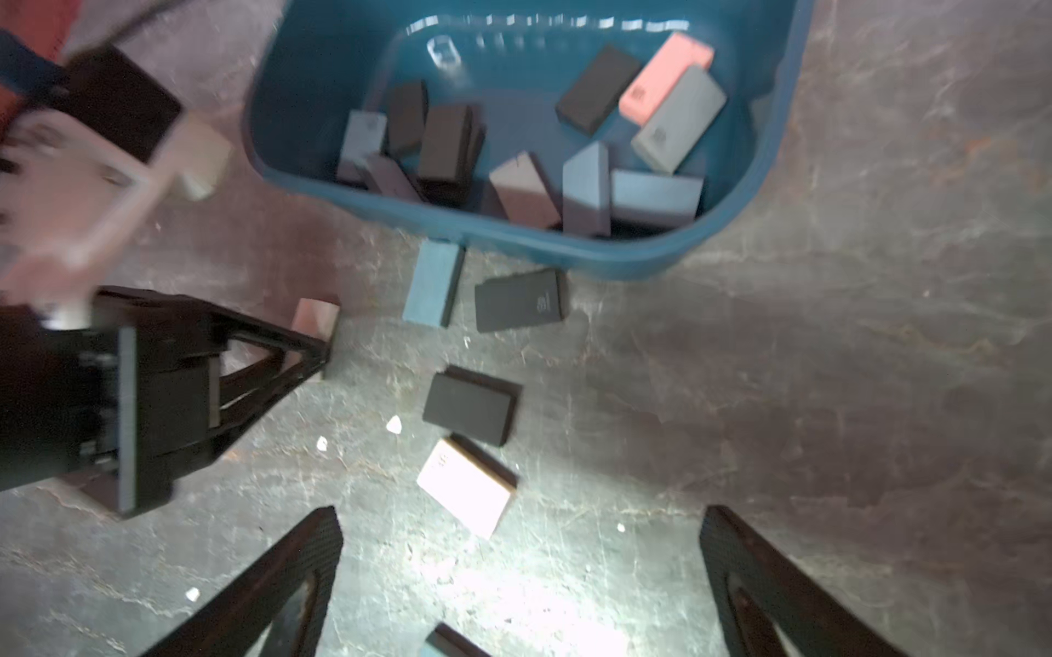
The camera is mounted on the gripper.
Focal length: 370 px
What's the real length of the black eraser at (586,105), longest dimension? [millimetres] Roughly is fine.
Answer:
46
